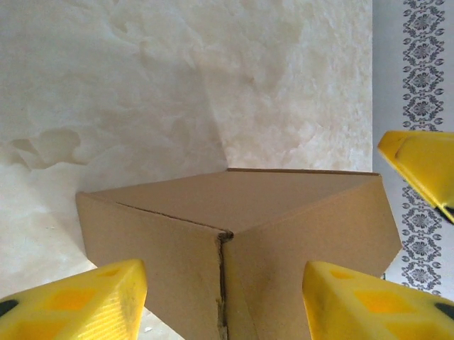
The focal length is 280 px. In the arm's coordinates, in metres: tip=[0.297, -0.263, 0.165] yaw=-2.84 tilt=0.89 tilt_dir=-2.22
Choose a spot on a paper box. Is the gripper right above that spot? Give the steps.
Paper box: pixel (284, 212)
Spot straight below the gripper: (204, 266)
Error right in the picture ≈ 0.039 m
Error up in the picture ≈ 0.017 m
Picture right, in the arm's axes = (cos(yaw), sin(yaw)) = (cos(-2.84), sin(-2.84)) = (-0.955, -0.297)
Picture up, in the arm's axes = (-sin(yaw), cos(yaw)) = (0.297, -0.955)
Move = error right × picture right + error up × picture up = 0.039 × (-0.955, -0.297) + 0.017 × (0.297, -0.955) = (-0.032, -0.028) m
Target = tip + move = (0.297, -0.263) + (-0.032, -0.028) = (0.265, -0.291) m
Distance to move = √((-0.032)² + (-0.028)²) = 0.043 m
Lined up (within 0.02 m)? 0.043 ≥ 0.02, so no
